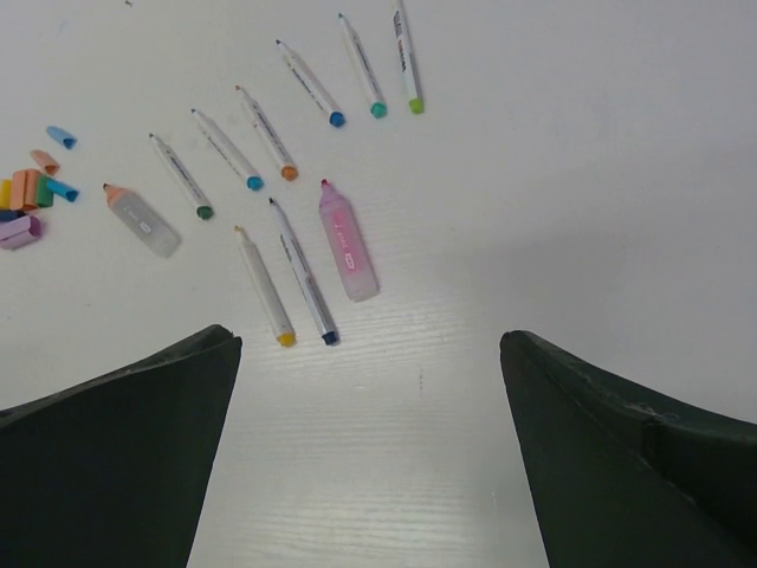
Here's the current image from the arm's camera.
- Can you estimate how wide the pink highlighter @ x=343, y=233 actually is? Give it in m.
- around 0.024 m
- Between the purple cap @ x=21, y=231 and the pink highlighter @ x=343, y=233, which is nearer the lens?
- the pink highlighter
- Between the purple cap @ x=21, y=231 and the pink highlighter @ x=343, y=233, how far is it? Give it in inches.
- around 12.4 in
